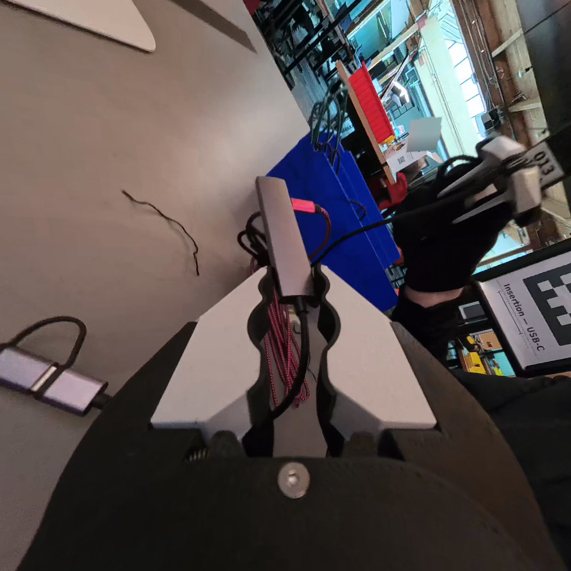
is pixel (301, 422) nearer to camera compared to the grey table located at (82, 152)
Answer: No
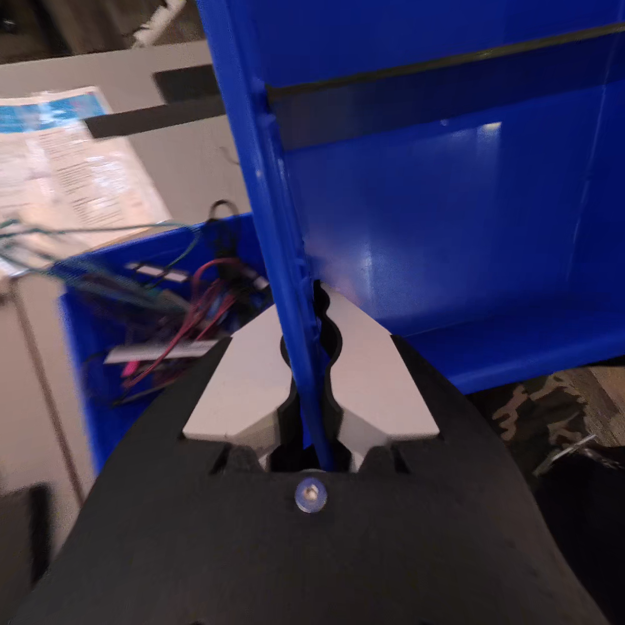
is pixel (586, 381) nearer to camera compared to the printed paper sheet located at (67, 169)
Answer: No
